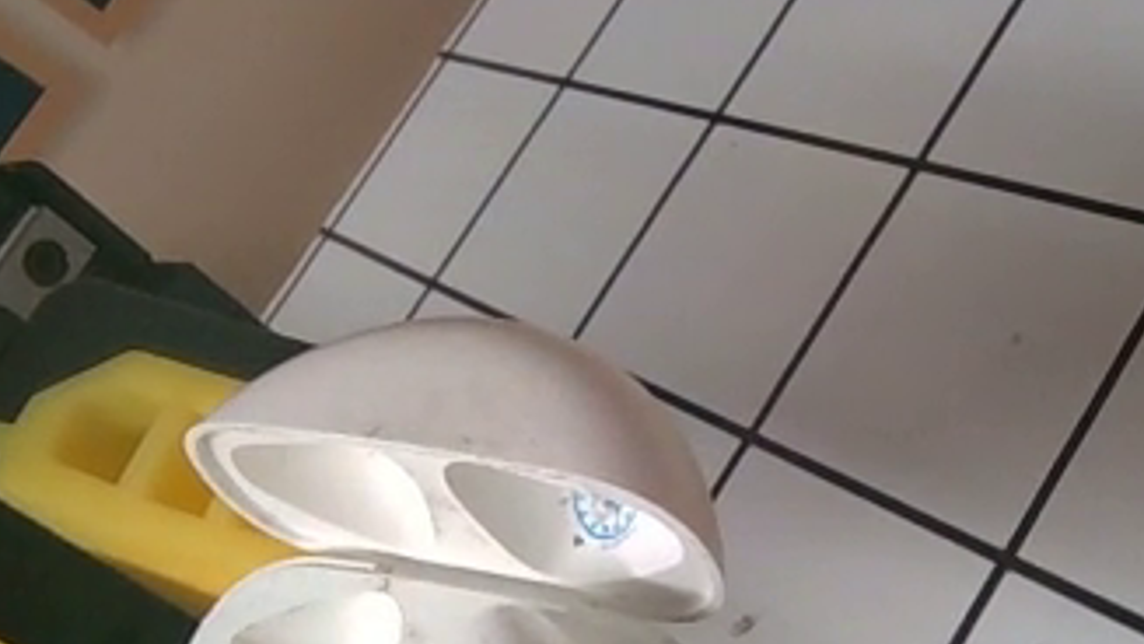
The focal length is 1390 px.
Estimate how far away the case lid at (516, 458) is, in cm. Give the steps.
Physical size ~ 3.9 cm
Edge pixels: (225, 403), (709, 495)
Apparent size = sqrt((709 - 225)**2 + (495 - 403)**2) = 493 px
Distance from the camera = focal length * physical size / apparent size = 1390 * 3.9 / 493 = 11.0 cm
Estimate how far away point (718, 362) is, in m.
0.443
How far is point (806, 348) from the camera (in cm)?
42.4
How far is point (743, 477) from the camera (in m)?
0.414
